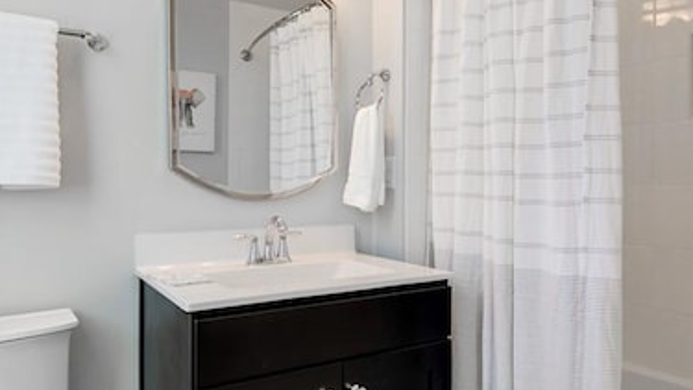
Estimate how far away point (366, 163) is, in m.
1.960
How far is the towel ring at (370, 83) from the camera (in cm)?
209.7
